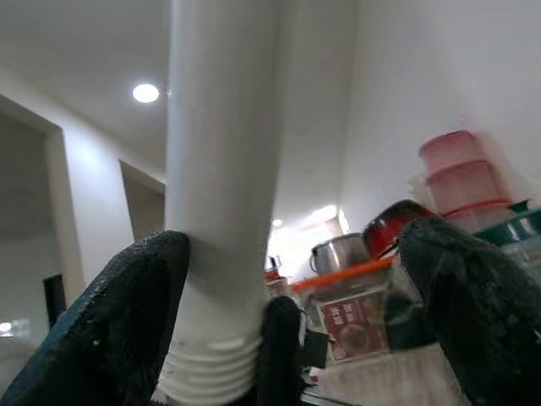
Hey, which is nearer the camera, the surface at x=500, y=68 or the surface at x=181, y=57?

The surface at x=181, y=57

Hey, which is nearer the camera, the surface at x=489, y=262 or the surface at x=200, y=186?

The surface at x=489, y=262

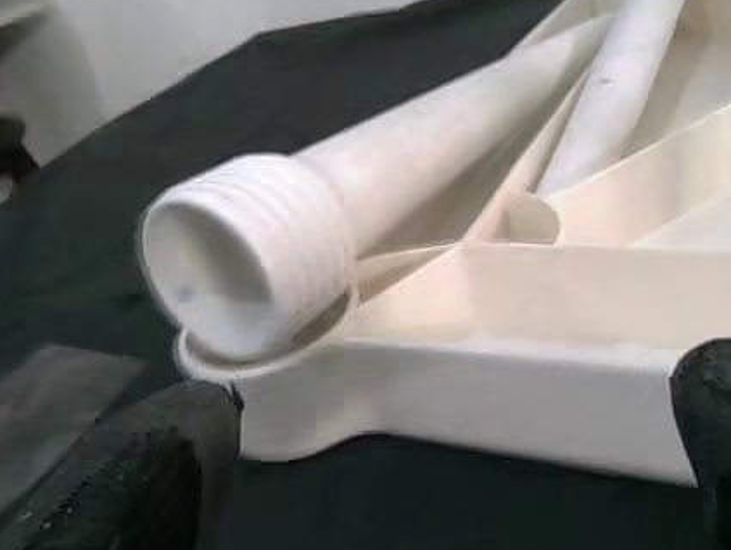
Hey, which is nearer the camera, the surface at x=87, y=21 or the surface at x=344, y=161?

The surface at x=344, y=161

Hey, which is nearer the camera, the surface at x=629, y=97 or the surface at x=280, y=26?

The surface at x=629, y=97

